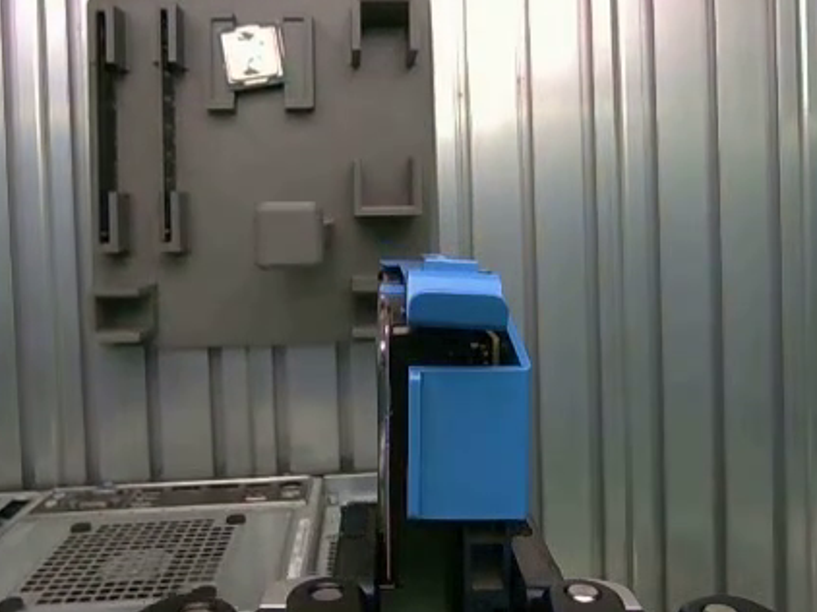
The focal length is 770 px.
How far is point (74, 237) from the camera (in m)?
0.474
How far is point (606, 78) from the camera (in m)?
0.484
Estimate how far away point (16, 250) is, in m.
0.473
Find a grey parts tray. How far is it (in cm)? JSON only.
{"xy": [266, 136], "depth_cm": 46.8}
